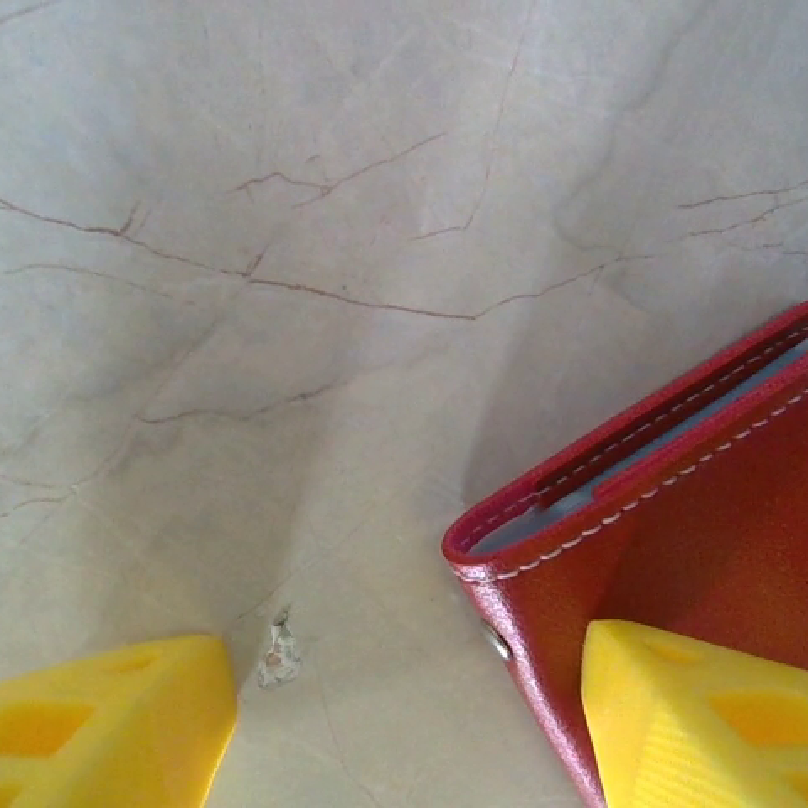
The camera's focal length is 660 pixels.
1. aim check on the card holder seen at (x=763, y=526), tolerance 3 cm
No
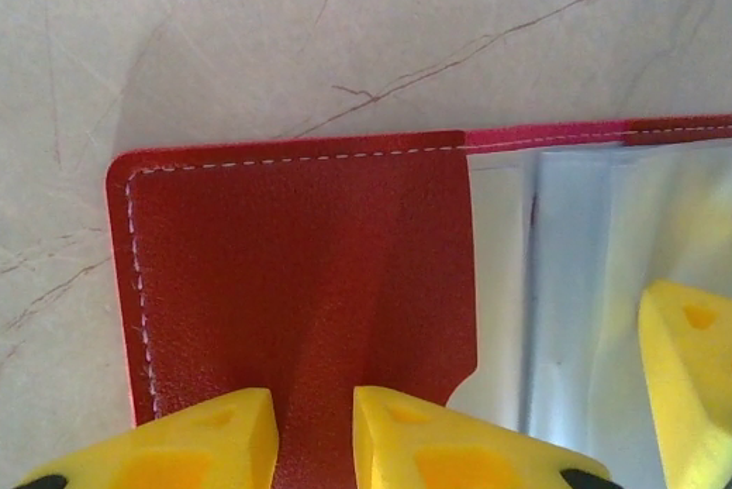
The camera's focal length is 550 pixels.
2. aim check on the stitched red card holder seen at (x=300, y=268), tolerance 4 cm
Yes
